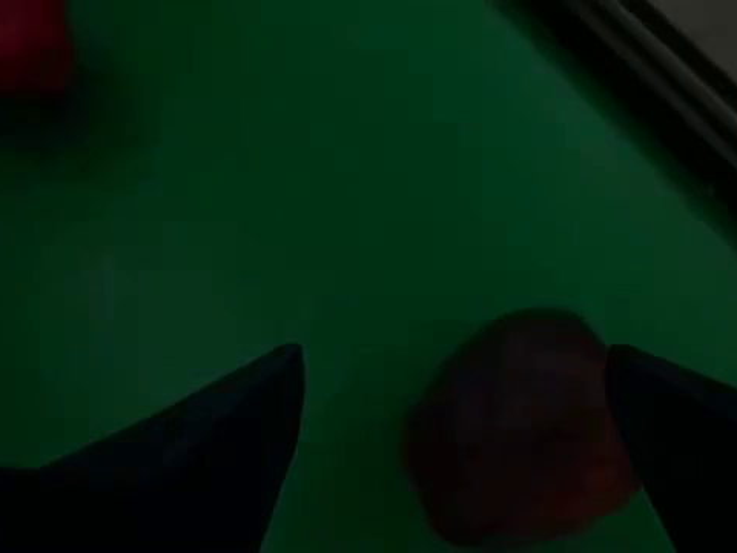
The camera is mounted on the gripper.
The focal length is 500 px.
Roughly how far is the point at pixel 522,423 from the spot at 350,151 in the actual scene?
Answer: approx 13.9cm
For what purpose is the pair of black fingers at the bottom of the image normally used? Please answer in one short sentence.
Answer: They are normally used to grasp and hold objects.
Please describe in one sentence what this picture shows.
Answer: The picture shows a very dimly lit green surface with a dark, reddish, rounded object between two black gripper fingers, part of a red object in the upper left corner, and a dark edge or rail in the upper right.
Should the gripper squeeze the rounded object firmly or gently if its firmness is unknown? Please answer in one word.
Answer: Gently
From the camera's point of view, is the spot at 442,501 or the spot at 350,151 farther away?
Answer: the spot at 350,151
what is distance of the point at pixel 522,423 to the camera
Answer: I'd say 13.4cm.
